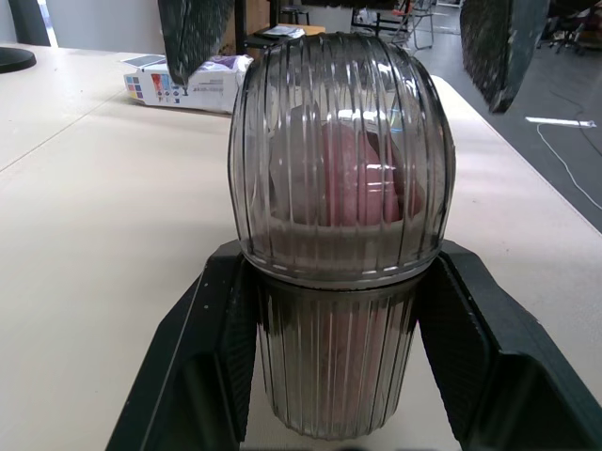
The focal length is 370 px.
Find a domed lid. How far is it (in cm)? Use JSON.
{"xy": [341, 168], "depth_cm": 6.3}
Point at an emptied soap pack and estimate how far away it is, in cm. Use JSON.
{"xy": [213, 85], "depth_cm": 32.5}
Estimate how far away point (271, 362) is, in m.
0.090
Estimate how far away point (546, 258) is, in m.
0.197
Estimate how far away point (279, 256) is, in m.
0.069
